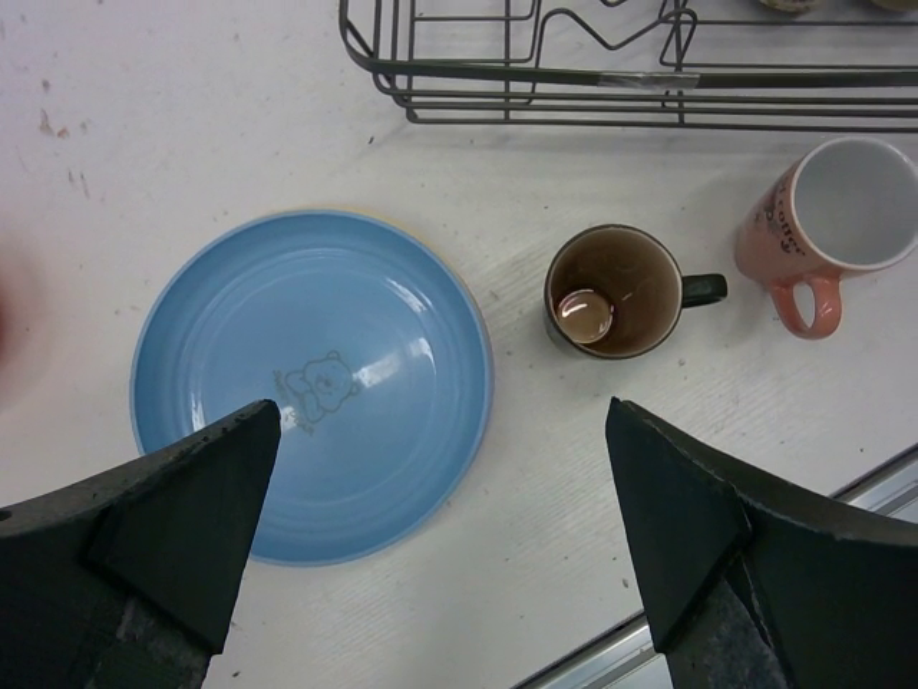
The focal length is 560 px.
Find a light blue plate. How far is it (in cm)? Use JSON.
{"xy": [307, 381], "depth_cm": 33.1}
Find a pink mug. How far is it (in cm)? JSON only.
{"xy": [838, 216], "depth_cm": 31.6}
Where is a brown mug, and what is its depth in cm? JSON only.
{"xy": [617, 290], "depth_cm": 33.4}
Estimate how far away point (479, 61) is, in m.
0.37
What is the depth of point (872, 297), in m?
0.35
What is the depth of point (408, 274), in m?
0.34
